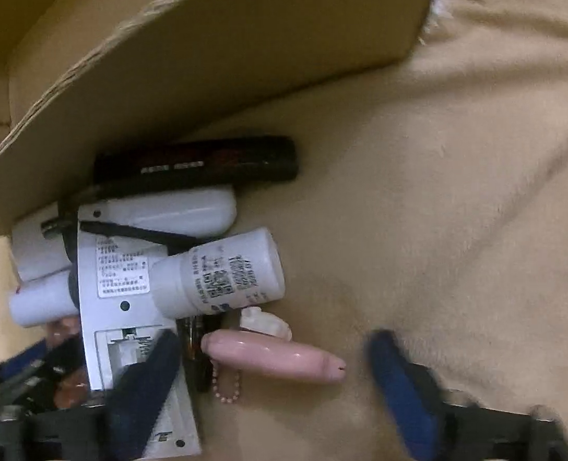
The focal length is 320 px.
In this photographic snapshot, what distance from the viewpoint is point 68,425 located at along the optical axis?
62 mm

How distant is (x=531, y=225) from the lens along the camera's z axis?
0.312ft

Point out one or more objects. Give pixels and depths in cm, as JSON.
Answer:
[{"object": "pink tube", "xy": [273, 357], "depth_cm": 9.5}]

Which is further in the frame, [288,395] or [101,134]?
[288,395]

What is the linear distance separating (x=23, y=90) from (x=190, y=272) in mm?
238

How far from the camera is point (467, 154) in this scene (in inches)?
4.16

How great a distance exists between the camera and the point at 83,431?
6.0 centimetres

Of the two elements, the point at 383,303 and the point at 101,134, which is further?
the point at 383,303

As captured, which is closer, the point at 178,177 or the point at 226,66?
the point at 226,66

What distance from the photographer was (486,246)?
0.101 meters

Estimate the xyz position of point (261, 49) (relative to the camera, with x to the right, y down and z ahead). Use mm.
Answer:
(-5, -45, 70)

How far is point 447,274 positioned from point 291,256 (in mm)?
60

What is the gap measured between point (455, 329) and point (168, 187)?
0.120 m

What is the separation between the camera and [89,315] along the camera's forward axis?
11.8cm

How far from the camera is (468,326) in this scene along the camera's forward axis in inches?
3.95

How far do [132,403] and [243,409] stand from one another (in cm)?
6.4

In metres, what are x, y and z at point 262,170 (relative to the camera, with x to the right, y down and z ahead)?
(-0.008, -0.023, 0.120)

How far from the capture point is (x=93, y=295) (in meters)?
0.121
